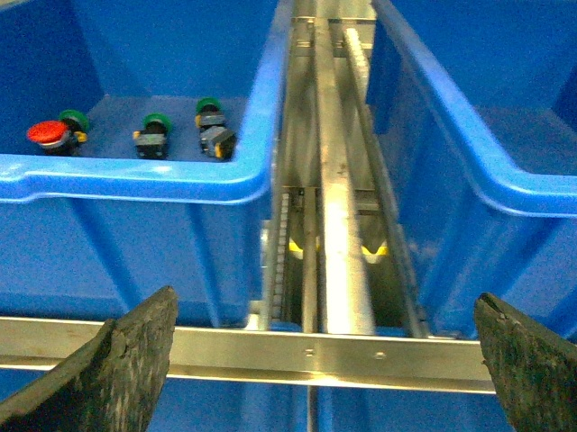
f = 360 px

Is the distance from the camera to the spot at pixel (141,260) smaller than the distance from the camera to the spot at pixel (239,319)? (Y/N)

Y

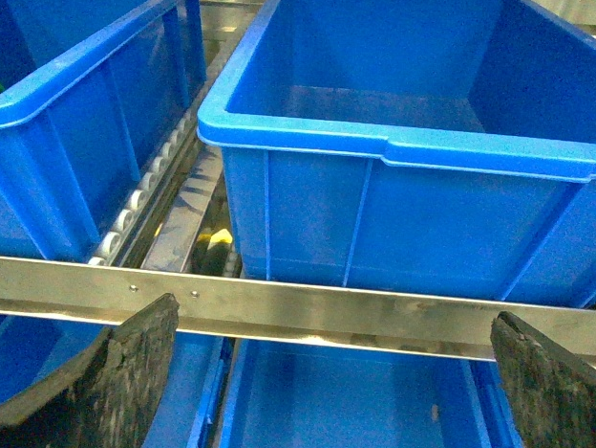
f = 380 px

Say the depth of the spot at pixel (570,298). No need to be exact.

It's roughly 31 centimetres from the lens.

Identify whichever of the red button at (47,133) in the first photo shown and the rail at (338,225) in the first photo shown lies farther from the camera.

The red button is the more distant one.

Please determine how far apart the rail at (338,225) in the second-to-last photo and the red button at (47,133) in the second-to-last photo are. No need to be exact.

Looks like 38 centimetres.

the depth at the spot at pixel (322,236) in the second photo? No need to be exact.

Its depth is about 29 centimetres.

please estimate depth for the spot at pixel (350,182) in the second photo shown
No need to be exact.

Roughly 24 centimetres from the viewpoint.

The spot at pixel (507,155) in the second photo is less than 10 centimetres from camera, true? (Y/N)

N

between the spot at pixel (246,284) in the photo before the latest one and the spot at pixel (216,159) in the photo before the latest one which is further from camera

The spot at pixel (216,159) in the photo before the latest one is deeper.

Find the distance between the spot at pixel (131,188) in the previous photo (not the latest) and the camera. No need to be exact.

It's 18 centimetres away.

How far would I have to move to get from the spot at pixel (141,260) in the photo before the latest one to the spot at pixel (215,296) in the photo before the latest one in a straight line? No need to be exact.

Just about 6 centimetres.

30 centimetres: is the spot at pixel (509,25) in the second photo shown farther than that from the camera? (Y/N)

Y

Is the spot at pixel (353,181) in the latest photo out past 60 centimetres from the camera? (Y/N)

N

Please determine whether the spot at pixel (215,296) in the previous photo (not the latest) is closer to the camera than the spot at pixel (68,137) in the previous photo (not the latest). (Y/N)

Y

